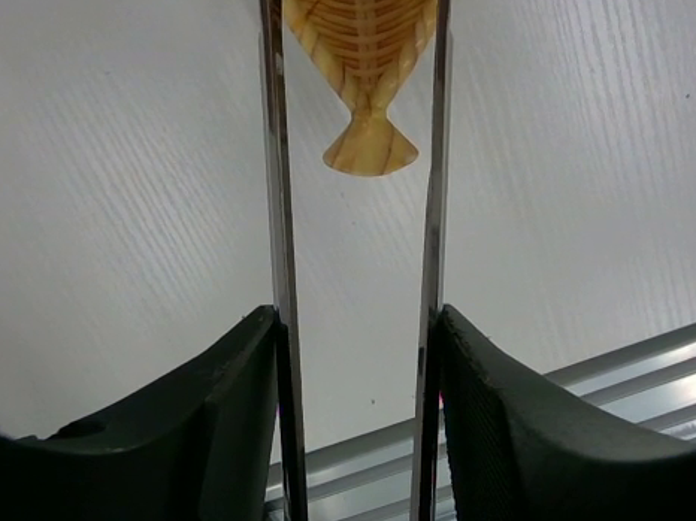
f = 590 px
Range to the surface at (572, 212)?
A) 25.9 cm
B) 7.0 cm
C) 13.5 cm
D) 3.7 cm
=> A
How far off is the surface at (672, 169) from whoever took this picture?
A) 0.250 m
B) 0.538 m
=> A
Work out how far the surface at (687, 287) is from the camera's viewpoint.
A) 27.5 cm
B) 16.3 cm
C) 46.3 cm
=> A
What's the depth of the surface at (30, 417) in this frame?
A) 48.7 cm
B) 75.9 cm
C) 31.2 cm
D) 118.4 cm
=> C
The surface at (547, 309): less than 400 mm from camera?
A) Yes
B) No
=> A
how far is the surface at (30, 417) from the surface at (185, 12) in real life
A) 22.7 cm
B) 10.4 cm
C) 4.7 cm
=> A
